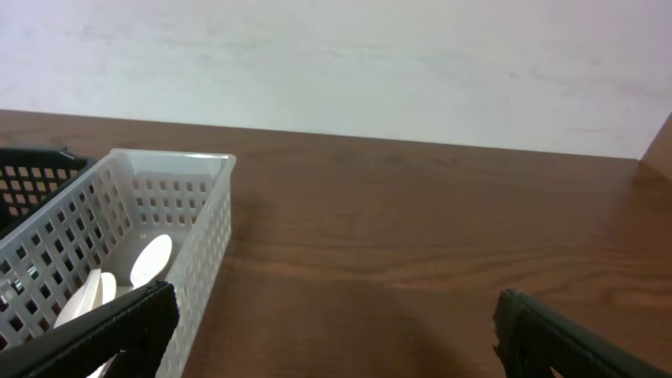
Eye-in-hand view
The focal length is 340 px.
(1) Which way should the end effector shift to line up with the black basket near (34, 174), left or right?
Solution: left
(2) L/R offset to the white basket near (150, 193) from the tips?
Solution: left: 188 millimetres
(3) Still short of the white basket near (150, 193) after the jaws advance 490 millimetres straight ahead?
Solution: no
(4) Along the direction of approach, how far does the black basket near (34, 174) lie ahead of the tips?
Solution: 236 millimetres
